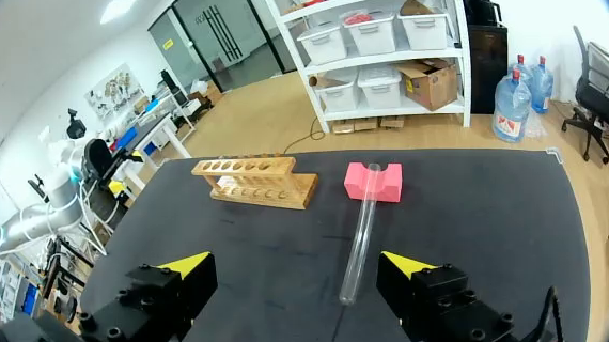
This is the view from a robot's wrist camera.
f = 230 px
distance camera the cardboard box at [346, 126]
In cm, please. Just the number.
175.7
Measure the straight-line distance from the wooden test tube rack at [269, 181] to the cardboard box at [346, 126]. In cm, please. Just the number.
146.8
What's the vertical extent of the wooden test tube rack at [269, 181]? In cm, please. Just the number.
8.5
